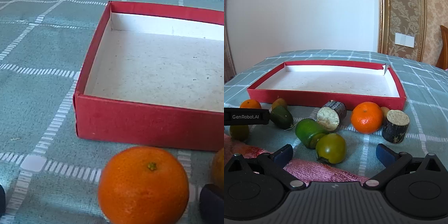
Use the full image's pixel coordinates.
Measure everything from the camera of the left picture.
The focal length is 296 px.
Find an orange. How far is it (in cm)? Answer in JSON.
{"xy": [144, 190], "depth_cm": 12.3}
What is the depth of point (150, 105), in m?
0.162
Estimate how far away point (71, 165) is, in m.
0.174
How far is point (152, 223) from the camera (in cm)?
12.4
